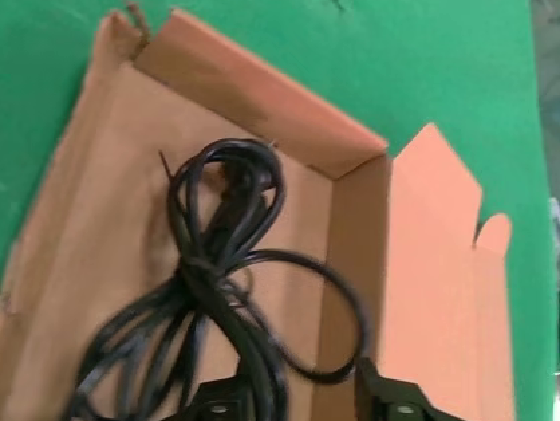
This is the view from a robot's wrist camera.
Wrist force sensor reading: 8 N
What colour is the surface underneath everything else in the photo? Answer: The surface is green.
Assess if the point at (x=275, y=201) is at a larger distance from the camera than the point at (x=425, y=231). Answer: nope
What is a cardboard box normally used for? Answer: A cardboard box is normally used for storing, packing or shipping things.
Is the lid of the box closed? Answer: No, the box is open, so you can see inside it.
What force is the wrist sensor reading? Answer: 8 N
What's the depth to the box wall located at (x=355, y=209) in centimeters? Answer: 37.2 centimetres
